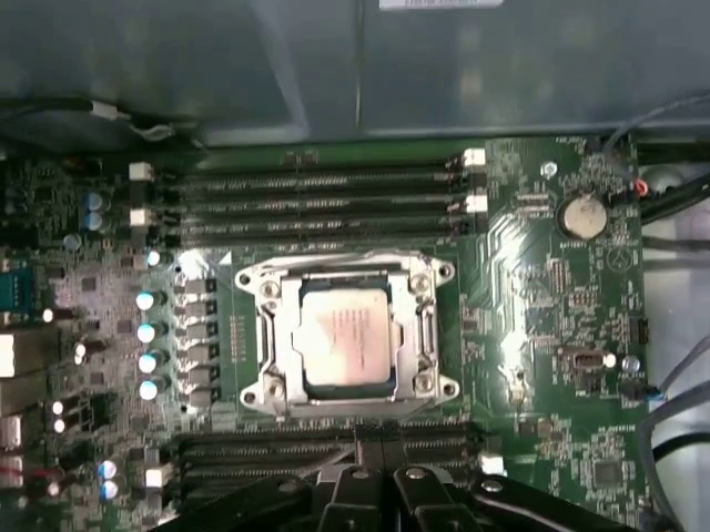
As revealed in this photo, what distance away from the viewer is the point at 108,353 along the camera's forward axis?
207mm

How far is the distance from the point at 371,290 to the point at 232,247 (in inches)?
2.70

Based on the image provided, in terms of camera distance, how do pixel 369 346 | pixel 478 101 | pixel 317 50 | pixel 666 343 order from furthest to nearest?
1. pixel 666 343
2. pixel 369 346
3. pixel 478 101
4. pixel 317 50

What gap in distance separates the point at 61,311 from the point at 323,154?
142mm

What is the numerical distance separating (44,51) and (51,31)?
1.2 cm

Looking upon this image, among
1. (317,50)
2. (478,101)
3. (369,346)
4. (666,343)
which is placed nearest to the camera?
(317,50)

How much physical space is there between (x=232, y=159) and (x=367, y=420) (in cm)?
13.9

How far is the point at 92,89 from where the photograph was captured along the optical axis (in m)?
0.15

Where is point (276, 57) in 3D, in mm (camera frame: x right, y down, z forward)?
(-23, -64, 132)

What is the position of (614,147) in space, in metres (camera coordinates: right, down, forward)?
(0.124, -0.058, 0.206)

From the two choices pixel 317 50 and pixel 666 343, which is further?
pixel 666 343

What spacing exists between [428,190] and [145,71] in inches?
4.87

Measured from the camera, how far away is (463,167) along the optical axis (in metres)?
0.20

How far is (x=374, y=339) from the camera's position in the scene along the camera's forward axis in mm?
200

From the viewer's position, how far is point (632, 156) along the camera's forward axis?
0.21 meters

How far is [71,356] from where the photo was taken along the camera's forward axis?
206 mm

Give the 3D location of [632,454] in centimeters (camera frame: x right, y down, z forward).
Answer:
(13.4, 8.8, 20.8)

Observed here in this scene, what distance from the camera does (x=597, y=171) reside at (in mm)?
209

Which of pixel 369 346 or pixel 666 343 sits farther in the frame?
pixel 666 343

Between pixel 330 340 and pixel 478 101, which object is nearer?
pixel 478 101

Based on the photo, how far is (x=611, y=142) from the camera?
0.19 meters

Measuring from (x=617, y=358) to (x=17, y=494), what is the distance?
0.28 metres

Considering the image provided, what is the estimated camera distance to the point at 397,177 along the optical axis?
0.21 meters
